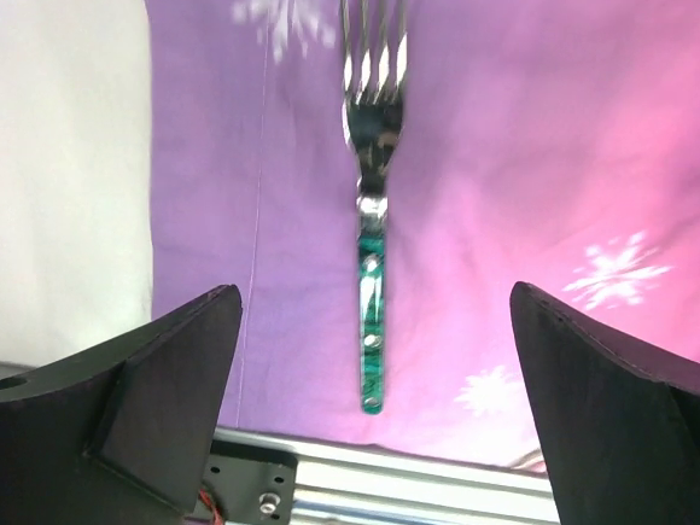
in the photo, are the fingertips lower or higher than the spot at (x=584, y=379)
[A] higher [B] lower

A

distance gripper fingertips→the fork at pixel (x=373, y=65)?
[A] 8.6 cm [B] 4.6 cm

A

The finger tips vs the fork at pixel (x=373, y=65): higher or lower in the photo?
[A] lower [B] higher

A

